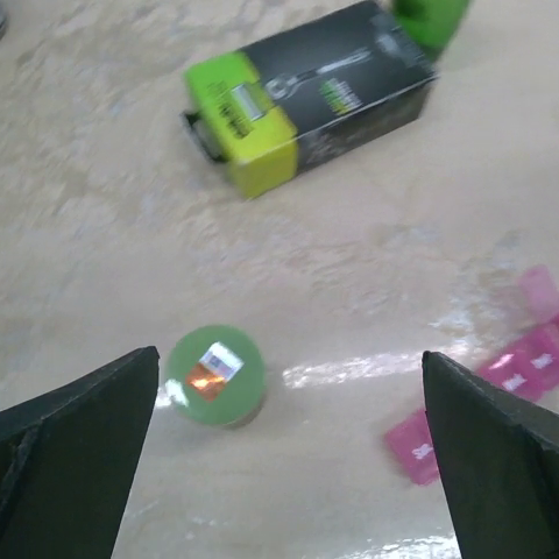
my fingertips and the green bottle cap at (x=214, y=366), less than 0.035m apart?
No

